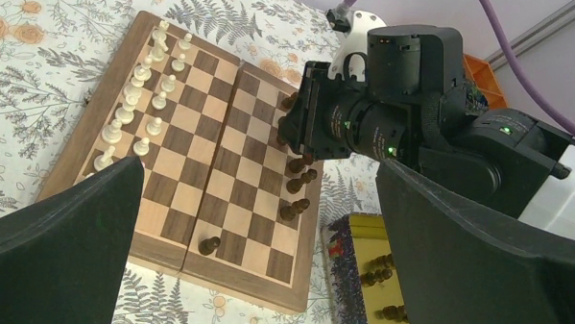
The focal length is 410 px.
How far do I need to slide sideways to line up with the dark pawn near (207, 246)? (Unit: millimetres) Left: 56 mm.
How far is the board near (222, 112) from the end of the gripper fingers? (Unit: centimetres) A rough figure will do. Approximately 36 cm.
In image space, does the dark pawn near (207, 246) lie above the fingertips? No.
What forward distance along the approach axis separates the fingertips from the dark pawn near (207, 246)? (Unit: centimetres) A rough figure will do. Approximately 8 cm.
